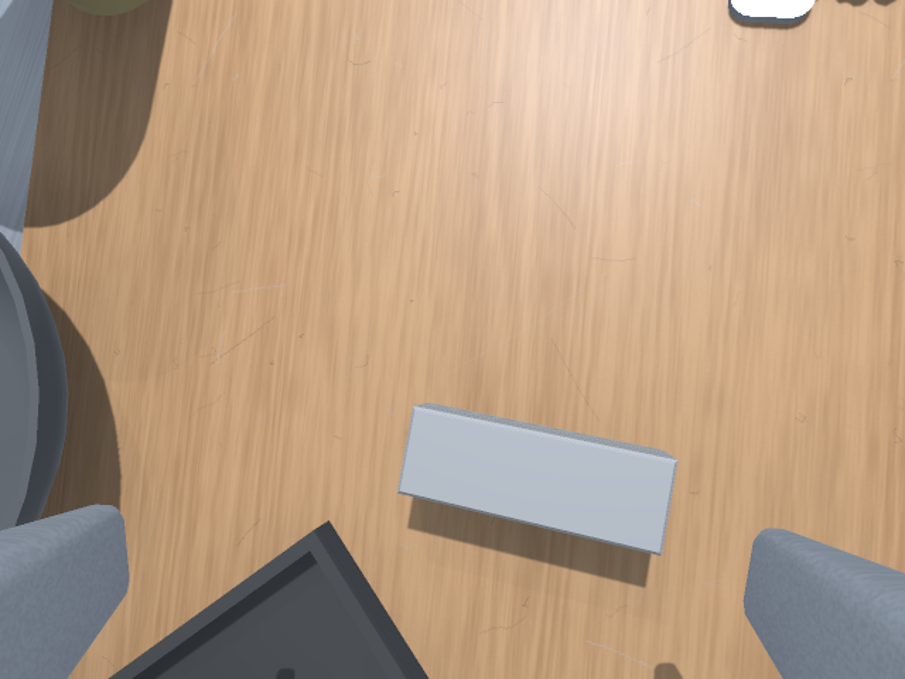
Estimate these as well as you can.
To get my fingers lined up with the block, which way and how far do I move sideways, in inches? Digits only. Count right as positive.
+1.0
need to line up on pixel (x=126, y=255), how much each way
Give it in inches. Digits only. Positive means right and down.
(-4.6, -1.6)
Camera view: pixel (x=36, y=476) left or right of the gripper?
left
